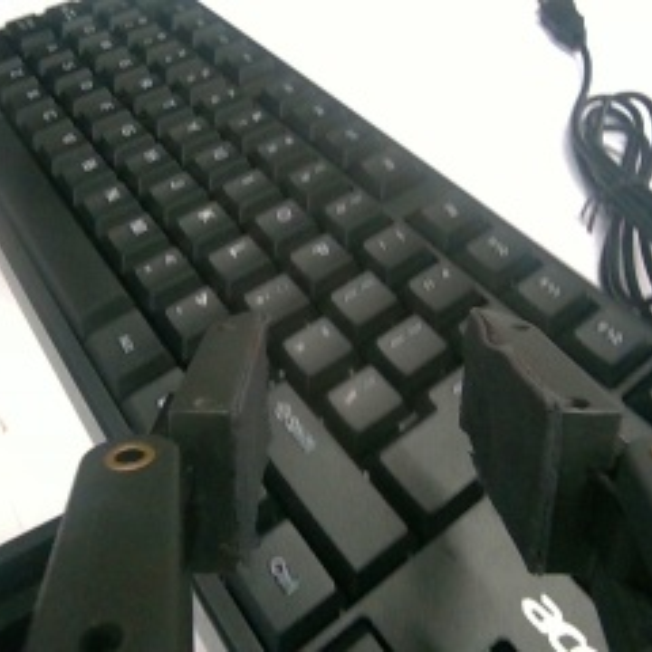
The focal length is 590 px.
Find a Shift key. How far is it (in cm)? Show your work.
Position in the image: (351, 528)
Opposite edges: (288, 511), (351, 464)
Size in pixels = sqrt((351 - 288)^2 + (511 - 464)^2) = 79 px
Actual size ≈ 1.7 cm
Depth = focal length * actual size / size in pixels = 590 * 1.7 / 79 = 12.7 cm
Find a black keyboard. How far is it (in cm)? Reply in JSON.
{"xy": [194, 194], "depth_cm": 18.6}
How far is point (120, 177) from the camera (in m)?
0.201
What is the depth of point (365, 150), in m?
0.197
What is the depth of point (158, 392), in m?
0.144
